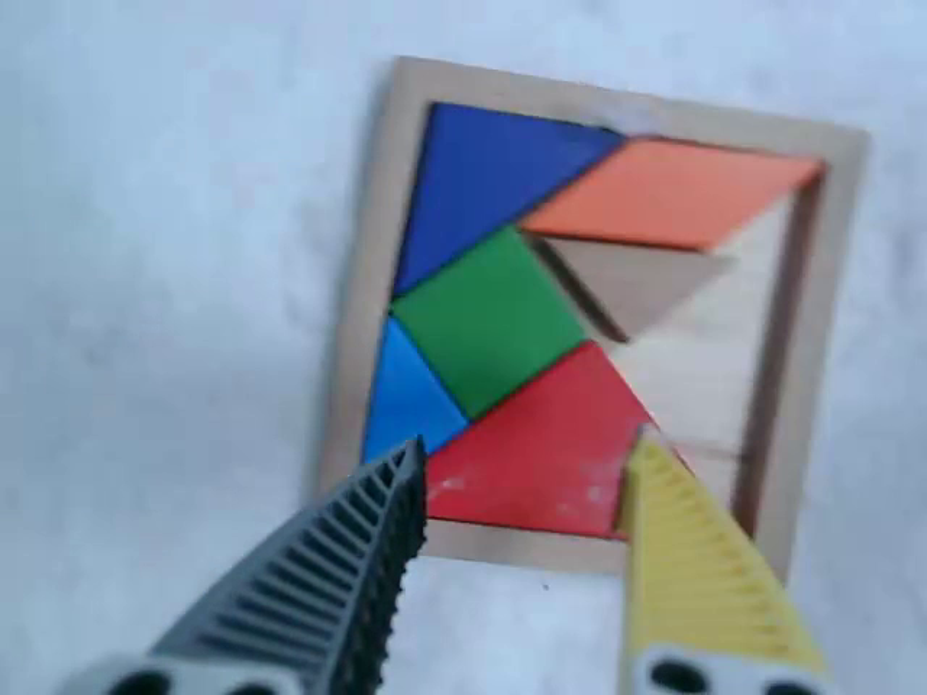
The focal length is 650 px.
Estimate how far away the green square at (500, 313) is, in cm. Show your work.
Actual span ≈ 3.7 cm
Endpoints: (429, 364), (550, 279)
Span in the image = √((550 - 429)² + (364 - 279)²) = 148 px
Distance = focal length × actual span / span in the image = 650 × 3.7 / 148 = 16.2 cm
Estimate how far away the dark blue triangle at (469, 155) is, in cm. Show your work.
Actual span ≈ 3.4 cm
Endpoints: (437, 105), (512, 220)
Span in the image = √((512 - 437)² + (220 - 105)²) = 137 px
Distance = focal length × actual span / span in the image = 650 × 3.4 / 137 = 16.1 cm
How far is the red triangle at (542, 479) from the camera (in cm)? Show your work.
Actual span ≈ 5.0 cm
Endpoints: (482, 523), (642, 406)
Span in the image = √((642 - 482)² + (523 - 406)²) = 198 px
Distance = focal length × actual span / span in the image = 650 × 5.0 / 198 = 16.4 cm
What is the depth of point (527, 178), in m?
0.16
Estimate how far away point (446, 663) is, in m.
0.17
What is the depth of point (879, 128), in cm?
17.2
